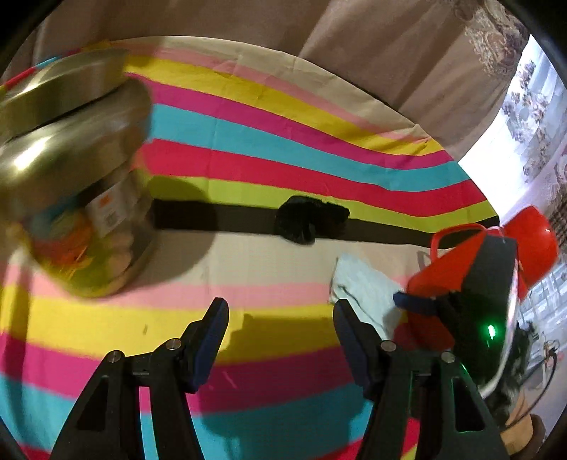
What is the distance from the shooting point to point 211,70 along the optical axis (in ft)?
0.870

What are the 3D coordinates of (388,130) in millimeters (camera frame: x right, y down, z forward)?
(263, -276, 430)

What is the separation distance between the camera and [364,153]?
1.473 ft

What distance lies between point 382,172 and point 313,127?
0.647ft

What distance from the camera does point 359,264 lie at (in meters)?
0.222

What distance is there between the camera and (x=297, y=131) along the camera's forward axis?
378 mm

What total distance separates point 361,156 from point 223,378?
1.597 feet

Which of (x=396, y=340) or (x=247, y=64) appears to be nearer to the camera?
(x=396, y=340)

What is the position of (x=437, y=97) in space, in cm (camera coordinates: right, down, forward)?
(39.1, -36.2, 34.1)

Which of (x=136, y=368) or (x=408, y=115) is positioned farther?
(x=408, y=115)

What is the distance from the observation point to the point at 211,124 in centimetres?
30.1

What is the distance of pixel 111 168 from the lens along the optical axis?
0.083m

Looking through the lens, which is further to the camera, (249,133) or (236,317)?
(249,133)

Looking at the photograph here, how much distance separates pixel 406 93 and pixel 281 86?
320 mm

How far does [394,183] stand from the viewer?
1.503ft

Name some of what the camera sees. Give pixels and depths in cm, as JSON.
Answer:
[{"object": "towel", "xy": [364, 286], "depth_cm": 20.7}, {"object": "black cloth", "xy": [310, 219], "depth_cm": 24.2}]

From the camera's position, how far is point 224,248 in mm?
213

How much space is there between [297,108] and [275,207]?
0.227 meters
